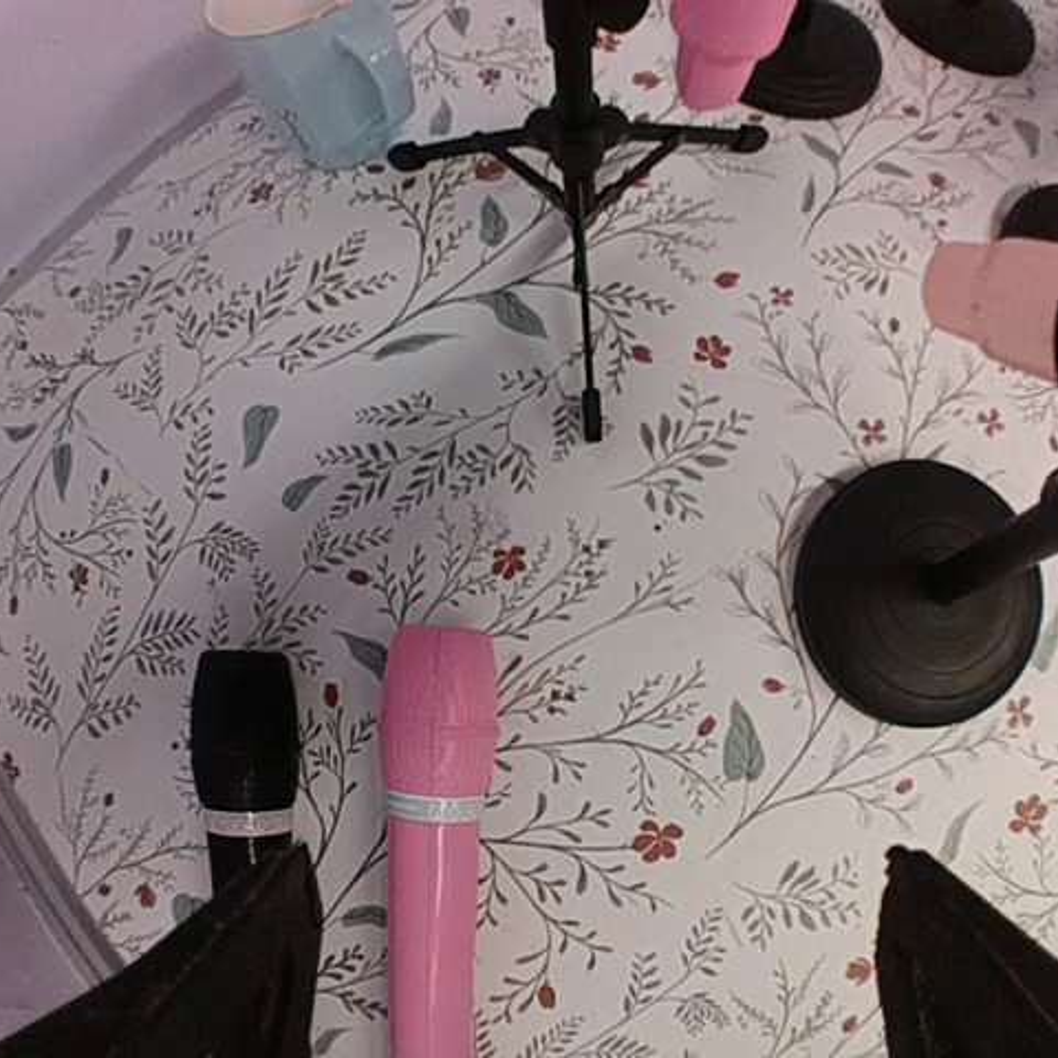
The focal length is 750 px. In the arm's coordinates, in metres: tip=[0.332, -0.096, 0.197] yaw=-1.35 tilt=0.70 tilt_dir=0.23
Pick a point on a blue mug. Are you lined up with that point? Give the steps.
Blue mug: pixel (322, 60)
Where the gripper would land if it went straight down: (599, 777)
Error right in the image ≈ -0.118 m
Error up in the image ≈ 0.285 m
Image right, in the arm's axes = (cos(yaw), sin(yaw)) = (cos(-1.35), sin(-1.35)) = (0.219, -0.976)
Image up, in the arm's axes = (-sin(yaw), cos(yaw)) = (0.976, 0.219)
Move = error right × image right + error up × image up = -0.118 × (0.219, -0.976) + 0.285 × (0.976, 0.219) = (0.252, 0.178) m
Goal = tip + move = (0.332, -0.096) + (0.252, 0.178) = (0.584, 0.082) m
Distance to move = √(0.252² + 0.178²) = 0.309 m
Lined up (within 0.02 m)? 0.309 ≥ 0.02, so no
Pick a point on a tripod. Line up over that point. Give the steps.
Tripod: pixel (578, 131)
Where the gripper would land if it went straight down: (599, 777)
Error right in the image ≈ -0.007 m
Error up in the image ≈ 0.241 m
Image right, in the arm's axes = (cos(yaw), sin(yaw)) = (cos(-1.35), sin(-1.35)) = (0.219, -0.976)
Image up, in the arm's axes = (-sin(yaw), cos(yaw)) = (0.976, 0.219)
Move = error right × image right + error up × image up = -0.007 × (0.219, -0.976) + 0.241 × (0.976, 0.219) = (0.234, 0.060) m
Goal = tip + move = (0.332, -0.096) + (0.234, 0.060) = (0.566, -0.036) m
Distance to move = √(0.234² + 0.060²) = 0.242 m
Lined up before moving (within 0.02 m)? 0.242 ≥ 0.02, so no
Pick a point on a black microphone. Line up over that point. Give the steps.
Black microphone: pixel (243, 739)
Where the gripper would land if it went straight down: (599, 777)
Error right in the image ≈ -0.125 m
Error up in the image ≈ 0.012 m
Image right, in the arm's axes = (cos(yaw), sin(yaw)) = (cos(-1.35), sin(-1.35)) = (0.219, -0.976)
Image up, in the arm's axes = (-sin(yaw), cos(yaw)) = (0.976, 0.219)
Move = error right × image right + error up × image up = -0.125 × (0.219, -0.976) + 0.012 × (0.976, 0.219) = (-0.016, 0.125) m
Goal = tip + move = (0.332, -0.096) + (-0.016, 0.125) = (0.316, 0.029) m
Distance to move = √((-0.016)² + 0.125²) = 0.126 m
Lined up before moving (within 0.02 m)? 0.126 ≥ 0.02, so no
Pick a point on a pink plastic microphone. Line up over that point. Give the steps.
Pink plastic microphone: pixel (992, 296)
Where the gripper would land if it went straight down: (599, 777)
Error right in the image ≈ 0.086 m
Error up in the image ≈ 0.110 m
Image right, in the arm's axes = (cos(yaw), sin(yaw)) = (cos(-1.35), sin(-1.35)) = (0.219, -0.976)
Image up, in the arm's axes = (-sin(yaw), cos(yaw)) = (0.976, 0.219)
Move = error right × image right + error up × image up = 0.086 × (0.219, -0.976) + 0.110 × (0.976, 0.219) = (0.126, -0.060) m
Goal = tip + move = (0.332, -0.096) + (0.126, -0.060) = (0.458, -0.156) m
Distance to move = √(0.126² + (-0.060)²) = 0.140 m
Lined up before moving (within 0.02 m)? 0.140 ≥ 0.02, so no
